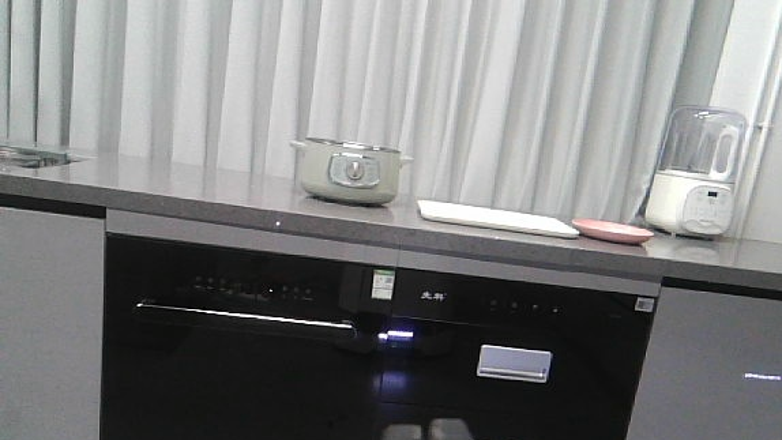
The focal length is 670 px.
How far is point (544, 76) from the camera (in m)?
1.949
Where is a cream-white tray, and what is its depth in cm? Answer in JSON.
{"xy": [497, 220], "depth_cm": 168.4}
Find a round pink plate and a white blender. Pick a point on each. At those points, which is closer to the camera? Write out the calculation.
Round pink plate: pixel (613, 229), depth ≈ 169.6 cm
White blender: pixel (695, 172), depth ≈ 191.9 cm
Comparison: 169.6 < 191.9
Answer: round pink plate
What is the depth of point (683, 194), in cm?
188.6
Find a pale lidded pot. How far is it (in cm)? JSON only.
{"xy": [352, 169], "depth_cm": 154.8}
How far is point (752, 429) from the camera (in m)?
1.615
